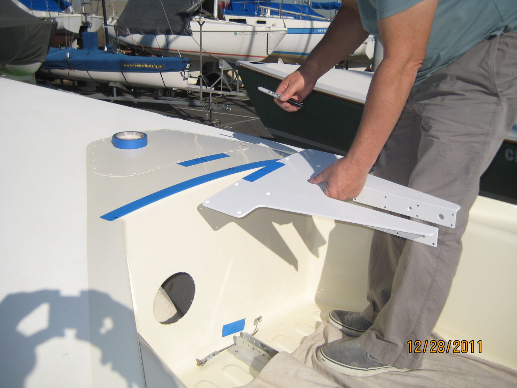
Prompt: Width across the gray canvas sneaker located at (353,360), please. Report lengths in feet. Return JSON.
Response: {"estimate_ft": 0.3}

Prompt: How long is the black permanent marker, as best you can tell? Report lengths in feet. Return JSON.
Response: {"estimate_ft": 0.5}

Prompt: The length of the gray canvas sneaker located at (353,360) is what? Report lengths in feet. Return JSON.
Response: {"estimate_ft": 0.9}

Prompt: Confirm or deny: the black permanent marker is wider than 0.08 feet. Return JSON.
Response: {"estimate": false}

Prompt: Give the true size of the blue painter's tape roll along its longest axis. Report lengths in feet. Return JSON.
Response: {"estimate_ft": 0.3}

